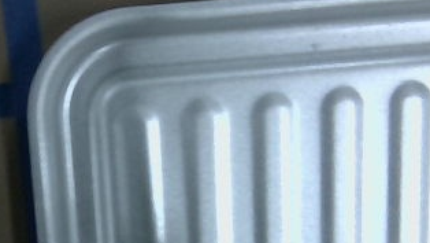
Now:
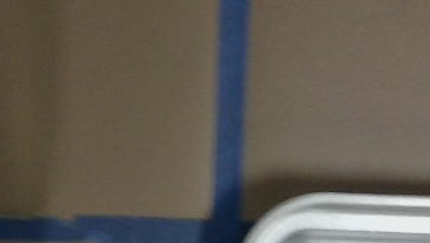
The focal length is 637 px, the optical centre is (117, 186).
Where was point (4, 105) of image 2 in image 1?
out of view
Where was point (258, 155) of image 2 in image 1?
out of view
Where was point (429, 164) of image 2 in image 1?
out of view
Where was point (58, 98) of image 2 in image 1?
out of view
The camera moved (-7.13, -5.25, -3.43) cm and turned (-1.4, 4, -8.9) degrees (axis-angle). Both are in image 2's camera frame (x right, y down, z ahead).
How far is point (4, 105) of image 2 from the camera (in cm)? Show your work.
Same point in image 1: out of view, so can't triangulate
Estimated depth ≈ 20.3 cm
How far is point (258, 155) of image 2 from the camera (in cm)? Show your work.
Same point in image 1: out of view, so can't triangulate
Estimated depth ≈ 21.1 cm
